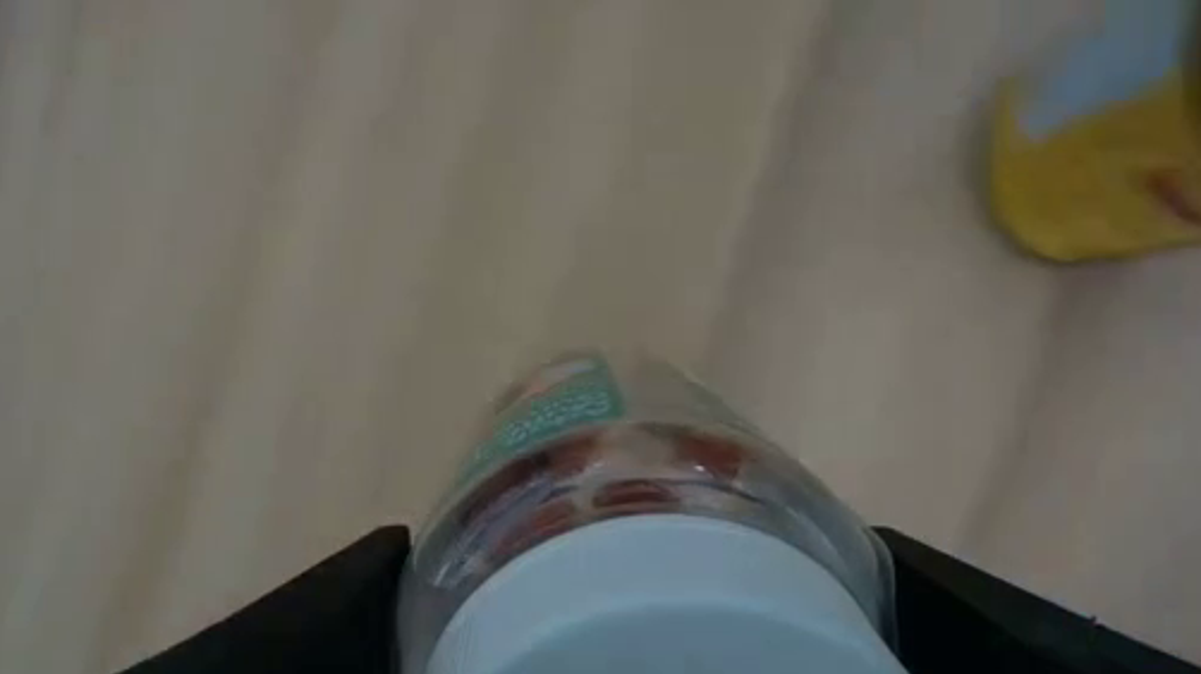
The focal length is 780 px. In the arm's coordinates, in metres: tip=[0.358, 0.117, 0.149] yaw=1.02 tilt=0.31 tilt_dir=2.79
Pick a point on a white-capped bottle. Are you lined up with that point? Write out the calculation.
White-capped bottle: at (666, 625)
Spot straight below the gripper: (646, 572)
Gap right in the picture ≈ 0.000 m
Gap up in the picture ≈ 0.007 m (measured in the arm's xy plane; from this camera angle, the point appears below the landing spot)
Picture right, in the arm's axes = (cos(yaw), sin(yaw)) = (cos(1.02), sin(1.02)) = (0.523, 0.852)
Picture up, in the arm's axes = (-sin(yaw), cos(yaw)) = (-0.852, 0.523)
Move = gap right × picture right + gap up × picture up = 0.000 × (0.523, 0.852) + 0.007 × (-0.852, 0.523) = (-0.006, 0.004) m
New position = tip + move = (0.358, 0.117) + (-0.006, 0.004) = (0.352, 0.121) m
Distance to move = √((-0.006)² + 0.004²) = 0.007 m
Lined up (within 0.02 m)? 0.007 < 0.02, so yes
